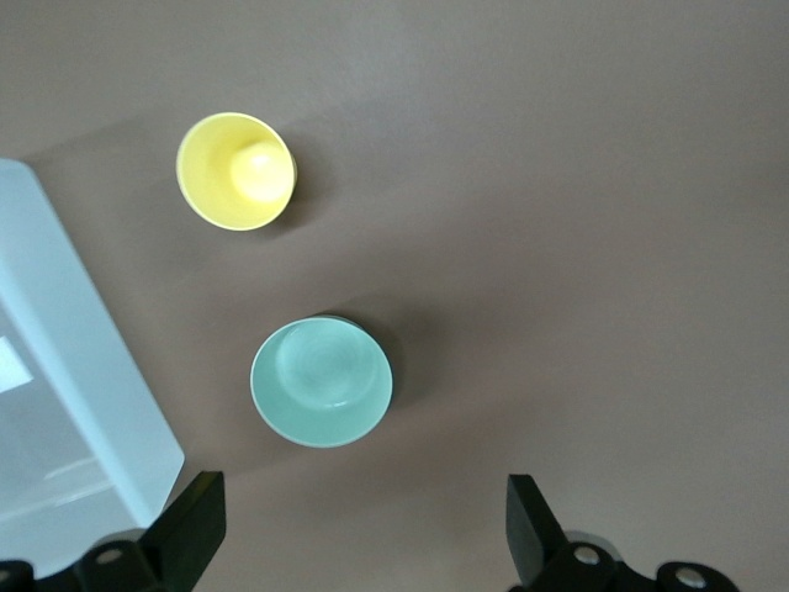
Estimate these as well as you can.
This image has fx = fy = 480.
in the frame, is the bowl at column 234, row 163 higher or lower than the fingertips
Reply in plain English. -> In the frame, the bowl at column 234, row 163 appears higher than the fingertips.
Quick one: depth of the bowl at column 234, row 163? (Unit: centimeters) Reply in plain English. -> The estimated depth of the bowl at column 234, row 163 from the camera is 38.3 cm.
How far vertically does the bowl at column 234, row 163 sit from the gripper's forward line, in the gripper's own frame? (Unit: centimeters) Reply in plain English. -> In the gripper's frame, the bowl at column 234, row 163 sits relative to its pointing line, up or down, at 15.3 cm up.
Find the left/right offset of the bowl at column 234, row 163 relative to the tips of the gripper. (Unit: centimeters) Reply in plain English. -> Taken left-right from the claw, the bowl at column 234, row 163 is located 12.2 cm to the left.
